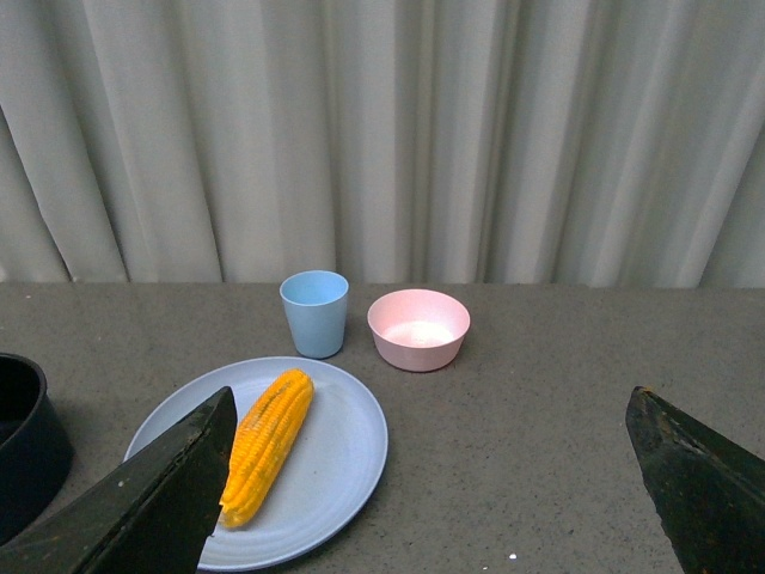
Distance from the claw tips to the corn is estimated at 32.6 cm.
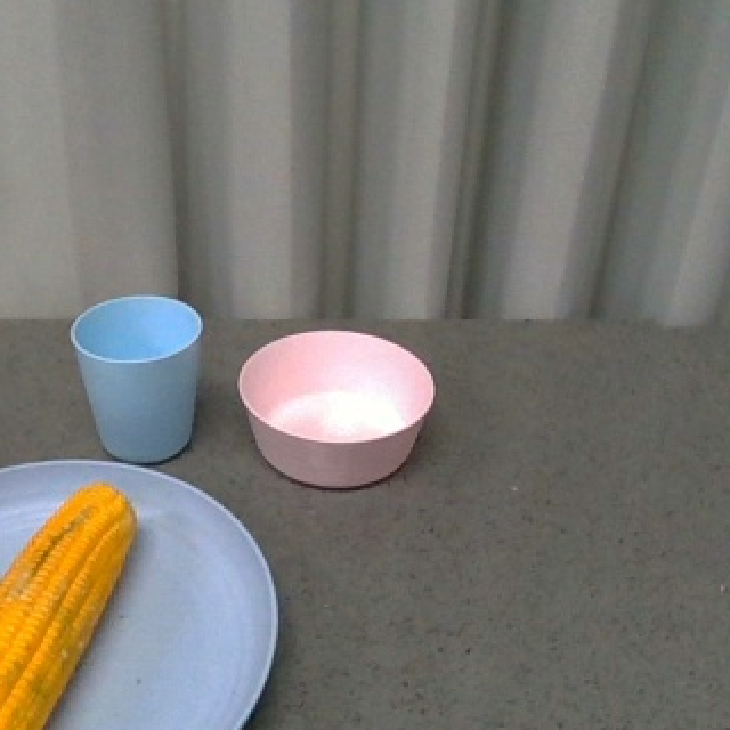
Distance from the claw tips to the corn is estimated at 32.7 cm.
